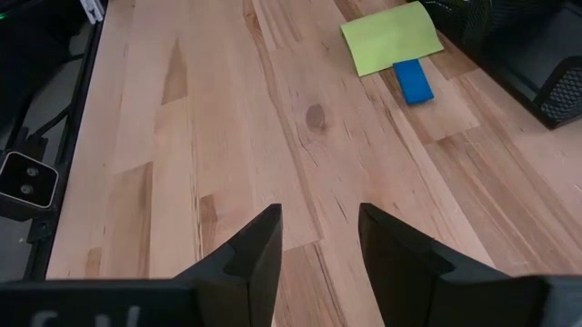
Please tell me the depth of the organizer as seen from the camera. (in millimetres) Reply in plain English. Close to 236 millimeters.
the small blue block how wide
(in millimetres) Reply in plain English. Somewhere near 20 millimeters.
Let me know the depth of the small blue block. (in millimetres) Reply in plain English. 239 millimeters from the camera.
